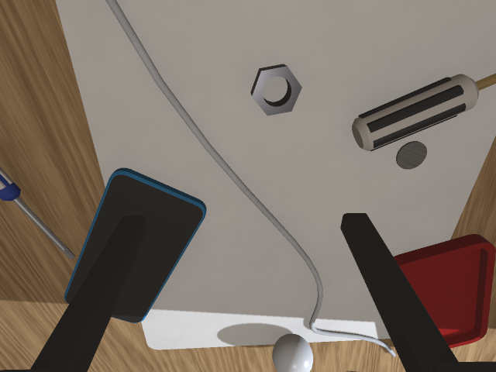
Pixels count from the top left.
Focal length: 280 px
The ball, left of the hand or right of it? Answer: right
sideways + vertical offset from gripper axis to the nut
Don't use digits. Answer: right: three centimetres, up: five centimetres
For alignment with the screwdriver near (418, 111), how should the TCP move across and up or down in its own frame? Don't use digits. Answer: right: ten centimetres, up: four centimetres
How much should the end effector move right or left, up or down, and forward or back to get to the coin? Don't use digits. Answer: right: twelve centimetres, up: one centimetre, forward: seven centimetres
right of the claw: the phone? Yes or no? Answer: no
